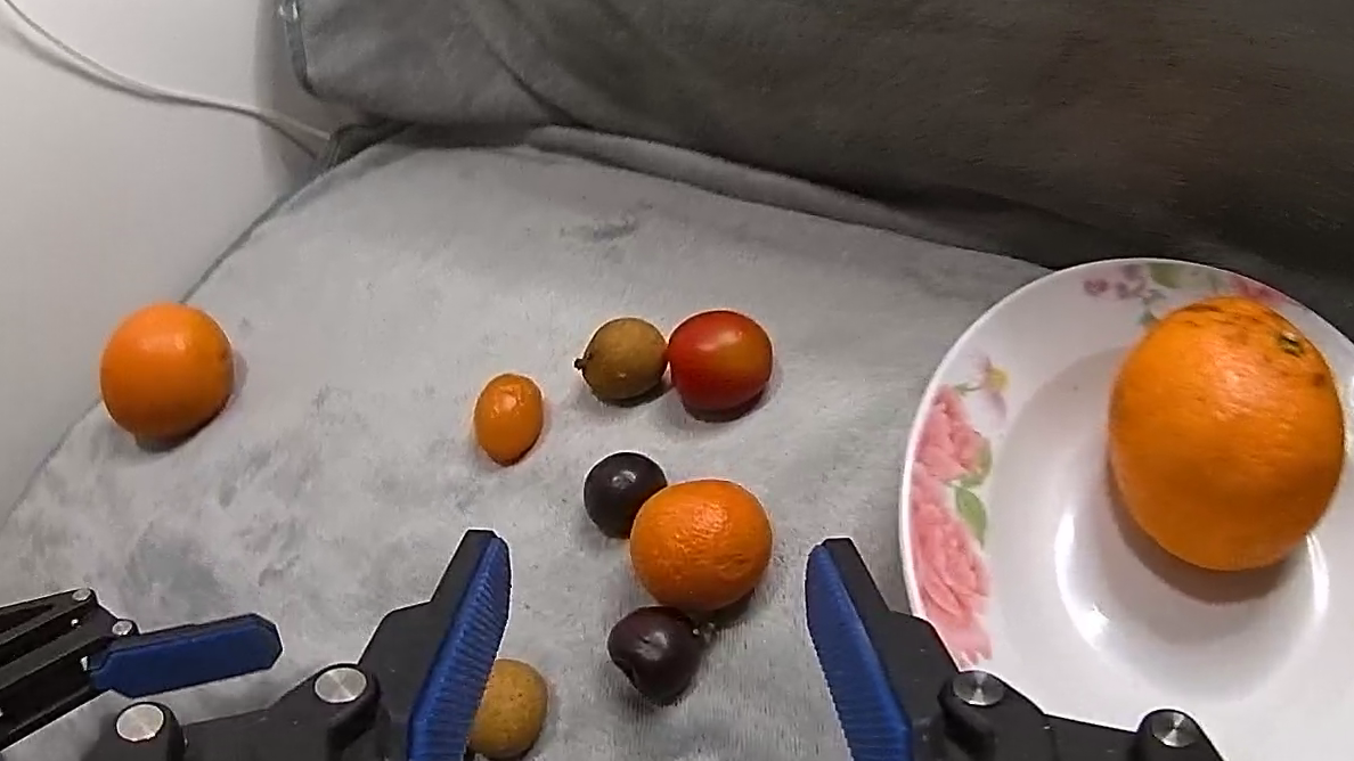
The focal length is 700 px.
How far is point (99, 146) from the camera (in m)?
0.303
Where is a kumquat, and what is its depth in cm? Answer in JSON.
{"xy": [510, 417], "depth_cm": 22.7}
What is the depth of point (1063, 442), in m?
0.177
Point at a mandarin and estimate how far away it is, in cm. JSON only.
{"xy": [701, 543], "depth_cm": 16.4}
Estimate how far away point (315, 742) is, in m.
0.063
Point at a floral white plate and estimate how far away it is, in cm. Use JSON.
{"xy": [1044, 599], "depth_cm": 15.3}
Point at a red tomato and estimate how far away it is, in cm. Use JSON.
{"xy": [719, 361], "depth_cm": 21.2}
